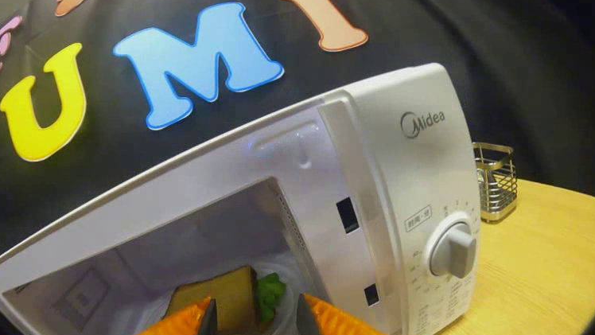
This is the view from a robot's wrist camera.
| less depth (point (340, 218) vs point (91, 305)) | point (340, 218) |
| point (439, 254) depth (from camera) (millimeters) | 133 |
| farther one between point (180, 21) and point (324, 180) | point (180, 21) |
| point (173, 203) camera depth (millimeters) | 116 |
| 3D dist point (89, 239) to point (439, 254) (millimeters) | 204 |
| d(point (91, 305), point (324, 180)) (millimeters) | 322 |
| point (89, 239) range from camera (millimeters) | 103 |
